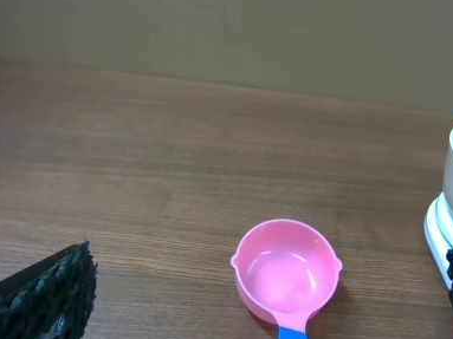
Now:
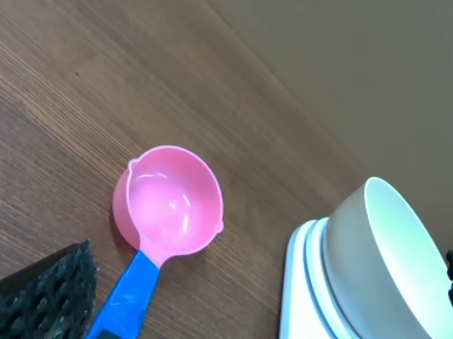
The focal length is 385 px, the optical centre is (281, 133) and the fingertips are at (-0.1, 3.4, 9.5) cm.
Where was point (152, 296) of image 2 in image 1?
out of view
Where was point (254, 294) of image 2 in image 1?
[419, 301]
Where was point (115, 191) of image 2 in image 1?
[238, 289]
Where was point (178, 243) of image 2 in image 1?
[314, 300]
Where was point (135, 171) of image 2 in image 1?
[241, 265]
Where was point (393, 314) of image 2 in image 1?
out of view
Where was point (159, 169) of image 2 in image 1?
[261, 249]
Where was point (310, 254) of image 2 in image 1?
[447, 230]
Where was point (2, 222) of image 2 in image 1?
out of view
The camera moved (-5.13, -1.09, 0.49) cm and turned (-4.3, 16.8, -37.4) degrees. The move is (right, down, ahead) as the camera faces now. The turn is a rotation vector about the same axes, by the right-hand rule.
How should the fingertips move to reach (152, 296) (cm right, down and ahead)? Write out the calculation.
Same point in image 1: out of view, so can't triangulate
Depth by eye ~ 24.0 cm
Right of the camera ~ -8.1 cm
Down from the camera ~ 10.3 cm
From the fingertips = (right, down, depth) - fingertips = (-8.1, 10.3, 24.0) - (-0.1, 3.4, 9.5) = (-8.0, 6.9, 14.5) cm
Would the fingertips close on that exact spot? no
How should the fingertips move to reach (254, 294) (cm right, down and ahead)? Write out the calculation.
Same point in image 1: (419, 301)
Lens distortion: small
Without the rotation = (419, 301) rotated by (4.3, -16.8, 37.4) degrees = (193, 278)
Shift in x = 193 - 254 = -61 px
Pixels from centre = 193 - 281 = -88 px
Depth = (focal length * move right - pixels from centre * move ahead) / shift = (385 * (-5.13) - (-88) * 0.49) / (-61) = (-1975.05 - (-43.12)) / (-61) = -1931.93 / (-61) = 31.7 cm
Right of the camera = (x - centre x) * depth / focal length = (254 - 281) * 31.7 / 385 = -2.2 cm
Down from the camera = (y - centre y) * depth / focal length = (294 - 133) * 31.7 / 385 = 13.3 cm
From the fingertips = (right, down, depth) - fingertips = (-2.2, 13.3, 31.7) - (-0.1, 3.4, 9.5) = (-2.1, 9.9, 22.2) cm
Would the fingertips close on that exact spot? no
